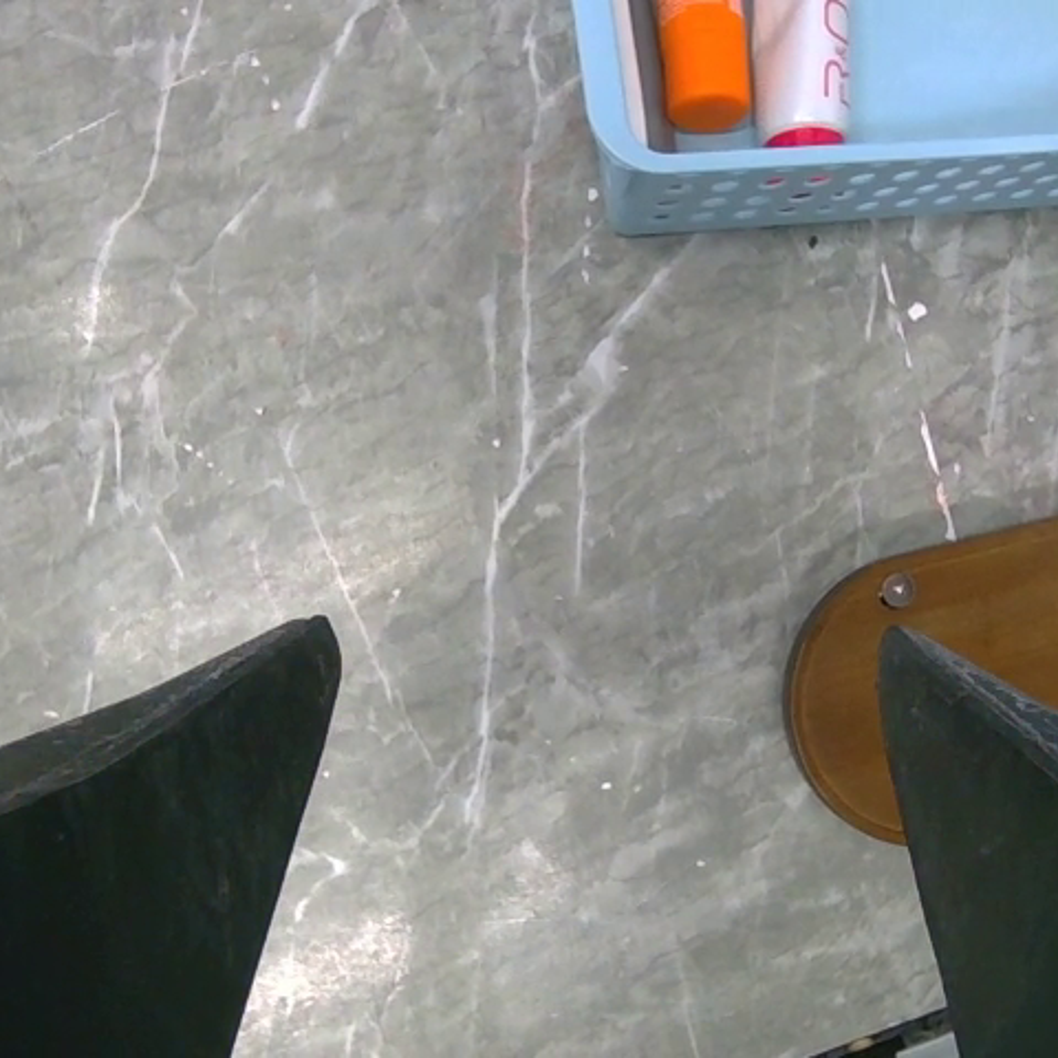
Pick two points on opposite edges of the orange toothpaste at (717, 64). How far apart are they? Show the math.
Physical size ≈ 2.9 cm
Opposite edges: (663, 68), (748, 63)
Apparent size = √((748 - 663)² + (68 - 63)²) = 85 px
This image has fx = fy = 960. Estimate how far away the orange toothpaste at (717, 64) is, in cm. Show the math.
Depth = focal length · physical size / apparent size = 960 · 2.9 / 85 = 32.8 cm
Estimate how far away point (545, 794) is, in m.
0.331
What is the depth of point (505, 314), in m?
0.333
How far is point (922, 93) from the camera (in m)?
0.357
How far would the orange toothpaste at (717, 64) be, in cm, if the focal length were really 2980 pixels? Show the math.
Depth = focal length · physical size / apparent size = 2980 · 2.9 / 85 = 101.7 cm
